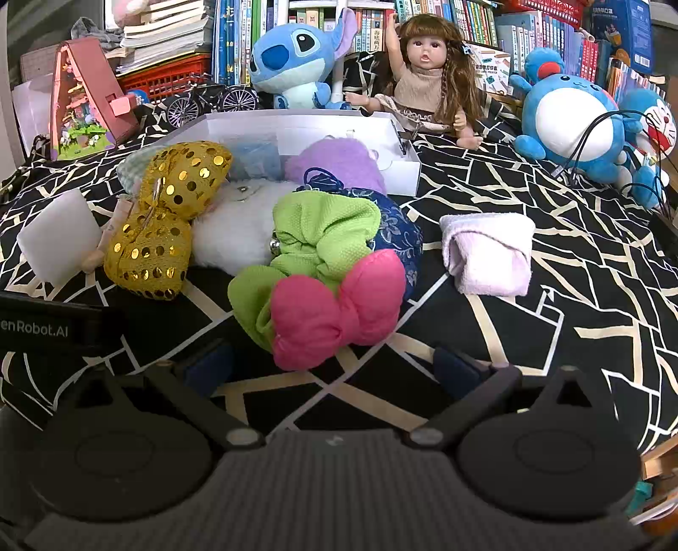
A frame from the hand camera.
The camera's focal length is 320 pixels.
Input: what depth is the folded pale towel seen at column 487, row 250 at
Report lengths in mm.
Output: 176 mm
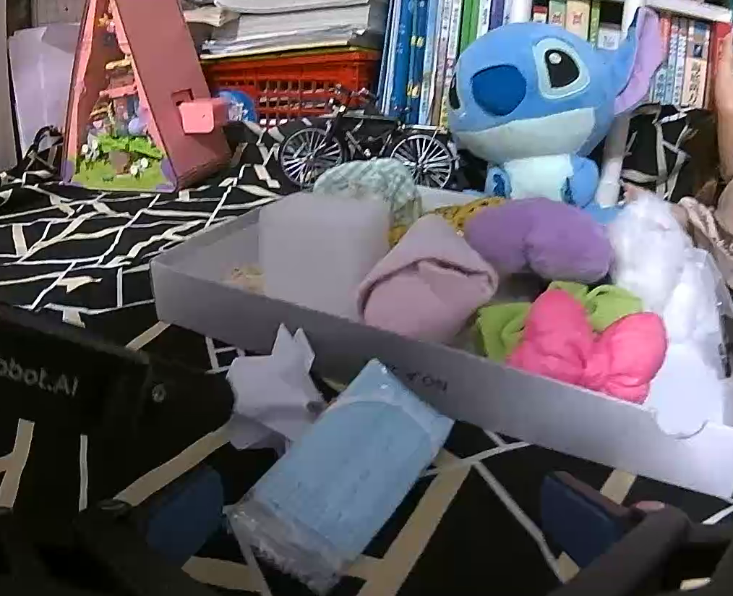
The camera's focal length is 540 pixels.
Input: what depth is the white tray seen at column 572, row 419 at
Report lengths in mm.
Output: 195 mm
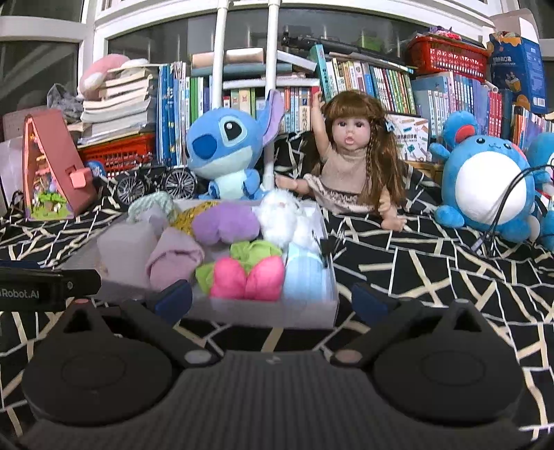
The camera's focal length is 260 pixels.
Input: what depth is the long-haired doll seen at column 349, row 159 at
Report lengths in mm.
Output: 430 mm
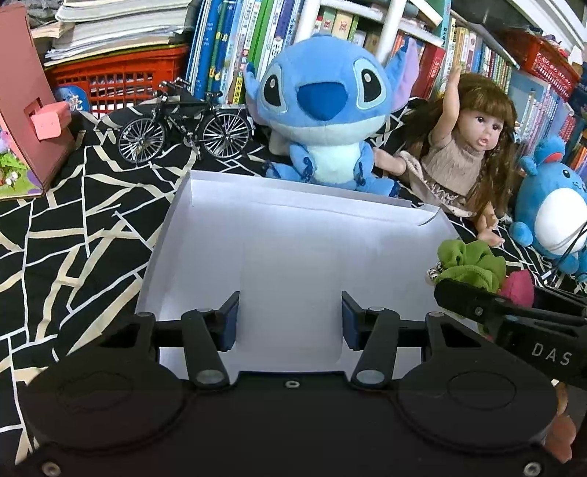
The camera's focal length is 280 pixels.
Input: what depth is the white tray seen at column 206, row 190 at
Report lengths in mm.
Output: 265 mm
